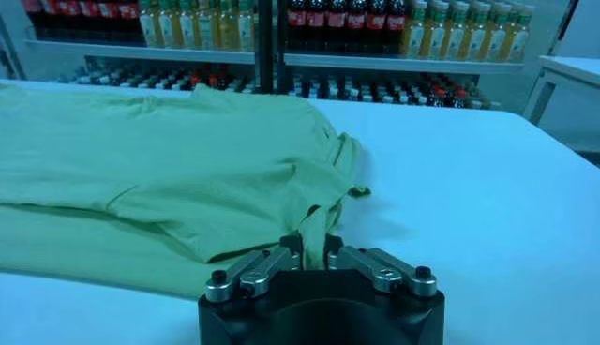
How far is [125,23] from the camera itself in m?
1.27

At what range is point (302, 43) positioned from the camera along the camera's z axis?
1.23 metres

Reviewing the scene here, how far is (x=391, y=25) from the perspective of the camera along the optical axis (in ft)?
3.92

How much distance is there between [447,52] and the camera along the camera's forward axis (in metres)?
1.23

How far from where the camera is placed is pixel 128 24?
127.3cm

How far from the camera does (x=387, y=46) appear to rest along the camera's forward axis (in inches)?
48.83

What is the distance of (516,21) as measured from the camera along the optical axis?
3.880 ft

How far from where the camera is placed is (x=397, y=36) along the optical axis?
122.2 cm
